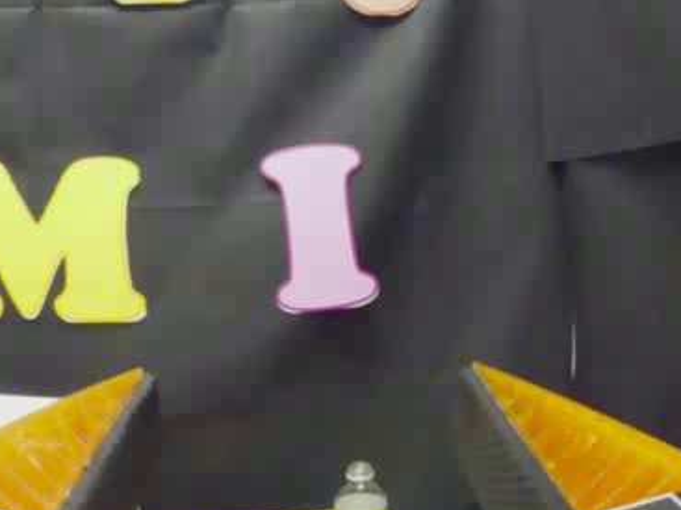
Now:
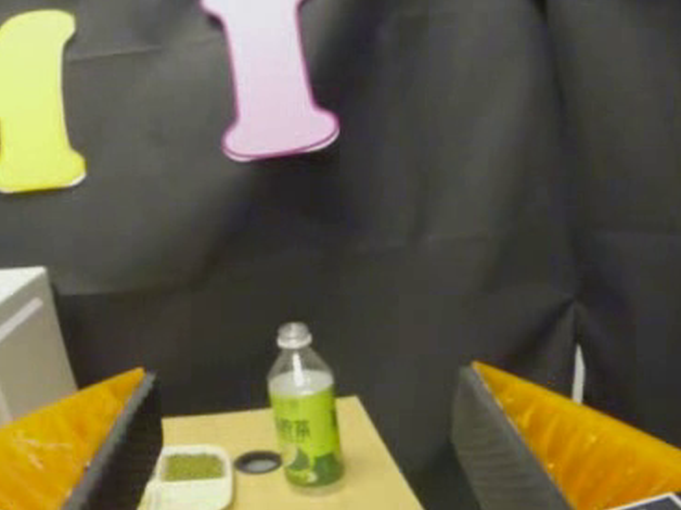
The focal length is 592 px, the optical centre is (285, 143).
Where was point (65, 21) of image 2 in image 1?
[131, 170]
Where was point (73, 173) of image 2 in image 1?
[134, 311]
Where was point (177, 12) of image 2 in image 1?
[237, 171]
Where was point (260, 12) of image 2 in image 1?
[314, 180]
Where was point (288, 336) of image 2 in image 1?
[356, 471]
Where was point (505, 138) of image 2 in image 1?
[518, 292]
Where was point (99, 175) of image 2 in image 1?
[159, 315]
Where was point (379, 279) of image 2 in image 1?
[402, 409]
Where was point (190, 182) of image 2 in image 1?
[244, 327]
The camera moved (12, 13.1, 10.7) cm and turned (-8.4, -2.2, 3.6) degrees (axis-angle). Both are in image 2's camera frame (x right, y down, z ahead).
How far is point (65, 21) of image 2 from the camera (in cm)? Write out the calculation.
Same point in image 1: (131, 170)
Lens distortion: too large to triangulate
Estimated depth ≈ 82.9 cm
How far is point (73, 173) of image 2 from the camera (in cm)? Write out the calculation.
Same point in image 1: (134, 311)
Lens distortion: too large to triangulate
Estimated depth ≈ 81.0 cm
